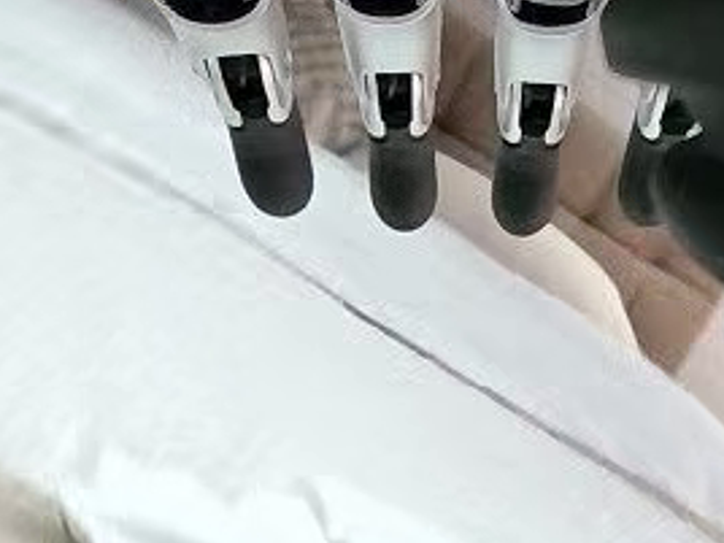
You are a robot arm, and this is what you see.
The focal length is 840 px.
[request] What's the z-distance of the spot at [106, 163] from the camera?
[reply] 549 millimetres.
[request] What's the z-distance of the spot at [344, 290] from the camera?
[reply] 575 millimetres.
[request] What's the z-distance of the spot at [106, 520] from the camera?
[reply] 221 millimetres.
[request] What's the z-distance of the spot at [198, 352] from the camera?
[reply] 360 millimetres.
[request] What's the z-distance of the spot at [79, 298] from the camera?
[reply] 354 millimetres.
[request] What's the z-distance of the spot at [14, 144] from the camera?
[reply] 489 millimetres.
